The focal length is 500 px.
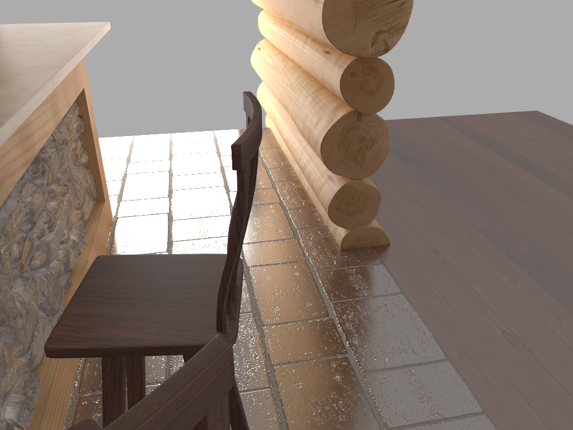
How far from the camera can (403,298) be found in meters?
2.65

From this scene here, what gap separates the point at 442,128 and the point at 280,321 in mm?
3628

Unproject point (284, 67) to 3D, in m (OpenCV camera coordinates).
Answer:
(-0.02, -1.19, 4.00)

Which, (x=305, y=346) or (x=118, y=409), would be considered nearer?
(x=118, y=409)

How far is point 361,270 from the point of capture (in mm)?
2892

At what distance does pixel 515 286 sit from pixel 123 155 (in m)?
3.48

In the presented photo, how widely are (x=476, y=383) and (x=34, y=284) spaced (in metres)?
1.84

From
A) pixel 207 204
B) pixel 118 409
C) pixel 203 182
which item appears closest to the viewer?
pixel 118 409

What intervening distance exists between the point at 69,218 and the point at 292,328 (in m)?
1.23

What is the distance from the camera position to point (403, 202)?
146 inches

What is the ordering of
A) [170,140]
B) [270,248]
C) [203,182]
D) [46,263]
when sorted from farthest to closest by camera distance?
[170,140] → [203,182] → [270,248] → [46,263]

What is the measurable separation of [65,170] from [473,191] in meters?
2.92

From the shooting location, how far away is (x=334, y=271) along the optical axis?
9.46 ft

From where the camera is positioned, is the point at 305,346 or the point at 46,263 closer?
the point at 46,263

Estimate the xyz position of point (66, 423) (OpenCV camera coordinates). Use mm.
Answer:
(-860, 814, 1943)

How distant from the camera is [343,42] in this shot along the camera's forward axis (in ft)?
8.02

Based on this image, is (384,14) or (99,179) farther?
(99,179)

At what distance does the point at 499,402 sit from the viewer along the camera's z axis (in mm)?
2029

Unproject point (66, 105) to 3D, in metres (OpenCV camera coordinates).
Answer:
(-1.09, -0.54, 2.46)

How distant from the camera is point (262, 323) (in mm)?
2471

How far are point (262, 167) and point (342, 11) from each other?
2.11 m

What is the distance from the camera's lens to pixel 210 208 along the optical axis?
3631 millimetres

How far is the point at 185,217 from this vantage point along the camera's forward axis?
350 cm
